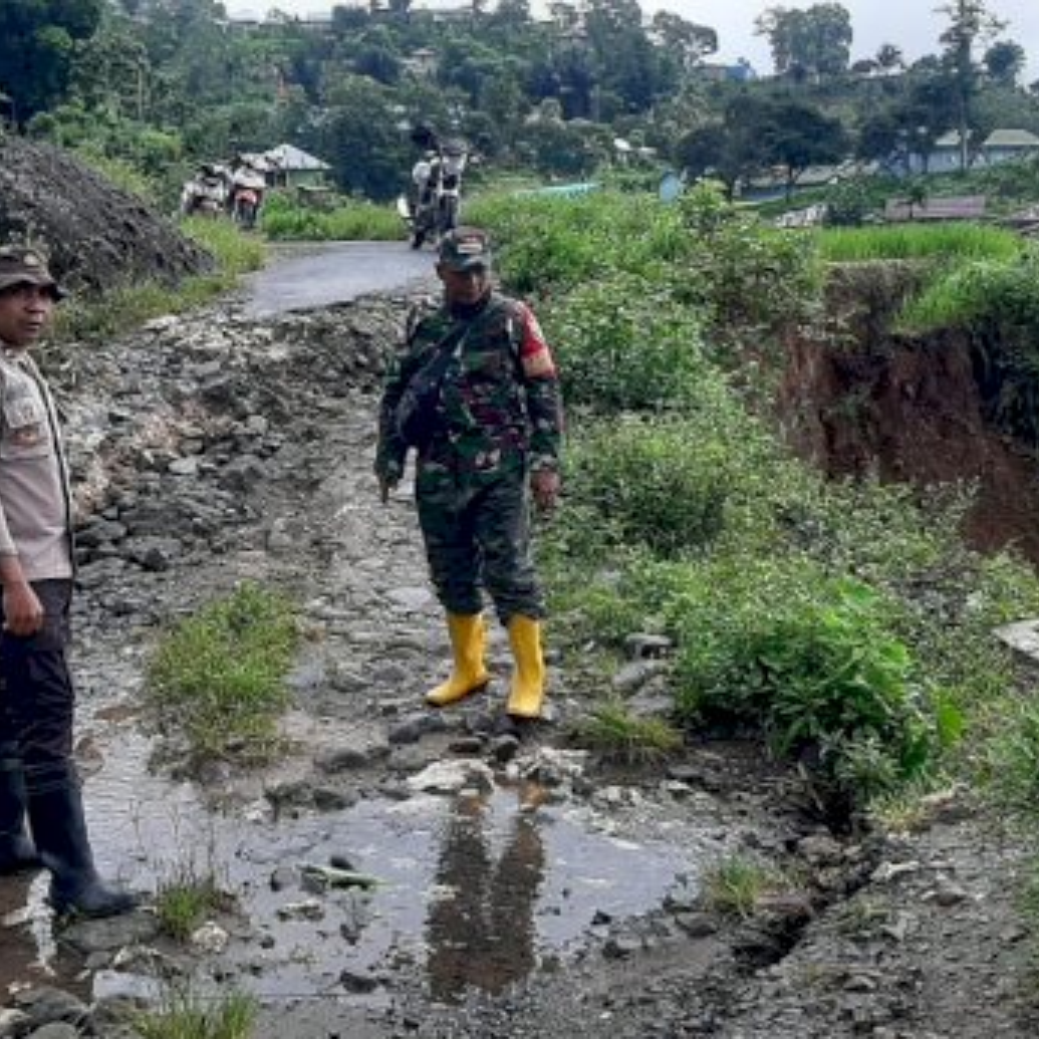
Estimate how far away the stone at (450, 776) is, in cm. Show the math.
Edge pixels: (408, 778), (493, 777)
Actual size ~ 28.0 cm
Apparent size = sqrt((493 - 408)**2 + (778 - 777)**2) = 85 px
Focal length ~ 1700 px
Distance from the camera = focal length * actual size / apparent size = 1700 * 28.0 / 85 = 560.0 cm
